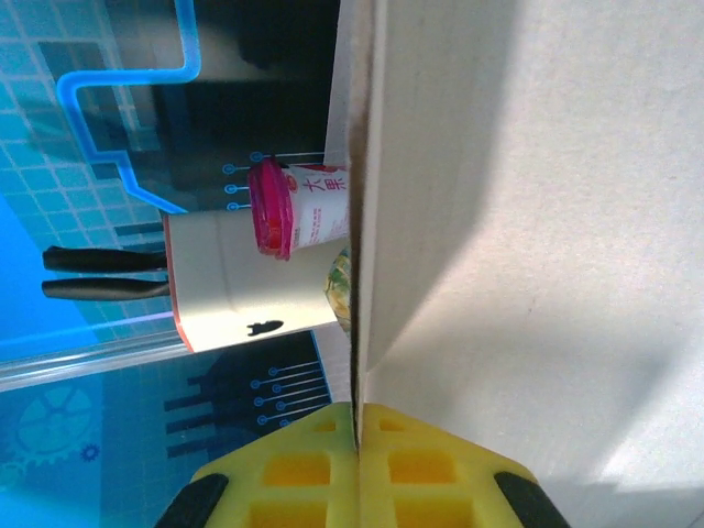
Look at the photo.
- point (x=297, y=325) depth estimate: 19.6 inches
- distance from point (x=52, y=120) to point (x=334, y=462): 22.2 inches
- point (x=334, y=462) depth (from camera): 2.7 inches
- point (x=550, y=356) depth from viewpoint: 4.2 inches
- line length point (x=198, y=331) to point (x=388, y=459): 15.3 inches
